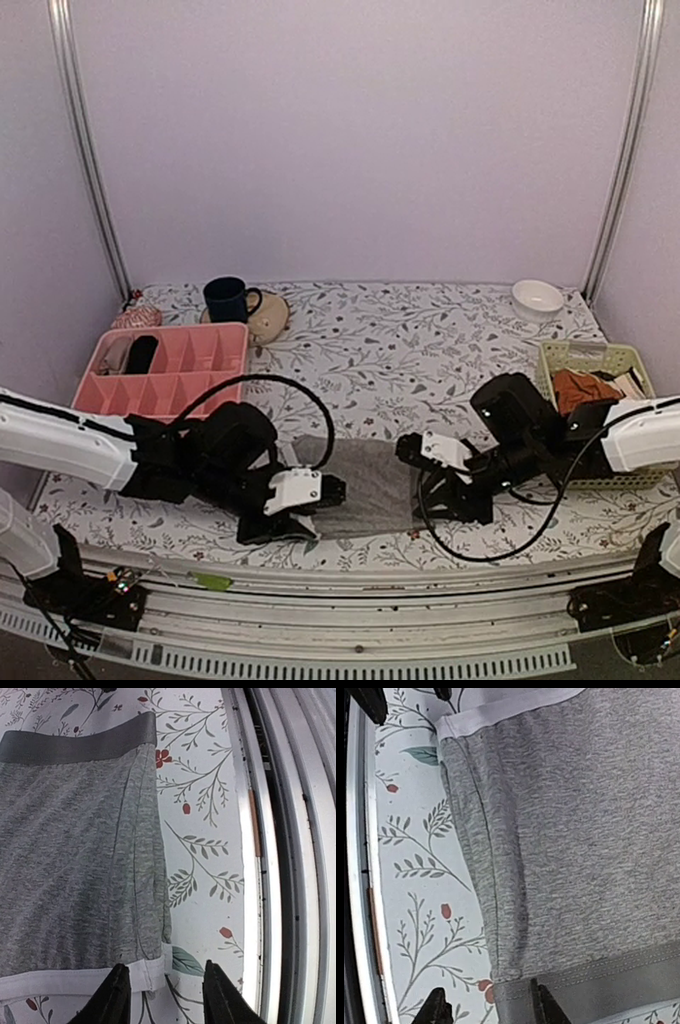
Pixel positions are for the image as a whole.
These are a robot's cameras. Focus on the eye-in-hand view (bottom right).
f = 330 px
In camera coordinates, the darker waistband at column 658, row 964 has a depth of 14.8 cm.
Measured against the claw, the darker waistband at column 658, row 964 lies right.
